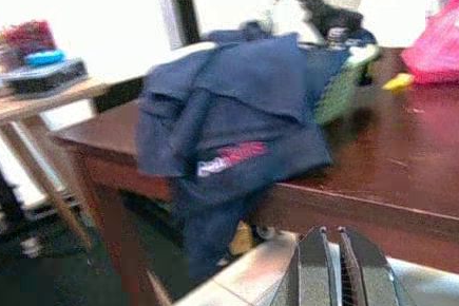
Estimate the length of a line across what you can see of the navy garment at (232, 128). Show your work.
Physical size ≈ 18.0 cm
Opposite edges: (167, 61), (283, 180)
Apparent size = √((283 - 167)² + (180 - 61)²) = 166 px
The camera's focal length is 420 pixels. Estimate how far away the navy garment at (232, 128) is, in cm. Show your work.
Distance = focal length · physical size / apparent size = 420 · 18.0 / 166 = 45.5 cm
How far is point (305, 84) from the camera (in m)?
0.429
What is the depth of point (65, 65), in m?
0.853
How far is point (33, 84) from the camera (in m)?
0.825
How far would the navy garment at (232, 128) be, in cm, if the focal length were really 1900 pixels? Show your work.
Distance = focal length · physical size / apparent size = 1900 · 18.0 / 166 = 206.0 cm
